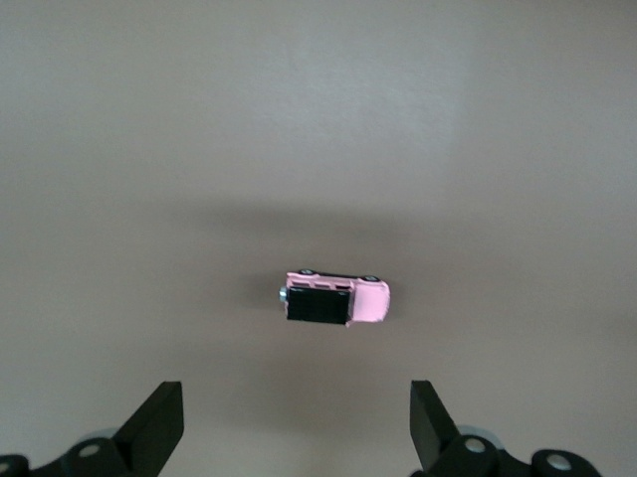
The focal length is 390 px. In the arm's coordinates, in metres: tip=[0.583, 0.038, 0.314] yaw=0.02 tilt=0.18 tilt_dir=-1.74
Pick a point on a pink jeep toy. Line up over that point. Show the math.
Pink jeep toy: at (337, 300)
Spot straight below the gripper: (321, 225)
Error right in the picture ≈ 0.018 m
Error up in the picture ≈ -0.075 m
Picture right, in the arm's axes = (cos(yaw), sin(yaw)) = (cos(0.02), sin(0.02)) = (1.000, 0.020)
Picture up, in the arm's axes = (-sin(yaw), cos(yaw)) = (-0.020, 1.000)
Move = error right × picture right + error up × picture up = 0.018 × (1.000, 0.020) + (-0.075) × (-0.020, 1.000) = (0.019, -0.075) m
Goal = tip + move = (0.583, 0.038) + (0.019, -0.075) = (0.602, -0.037) m
Length of the move = √(0.019² + (-0.075)²) = 0.077 m
Lined up before moving (within 0.02 m)? 0.077 ≥ 0.02, so no
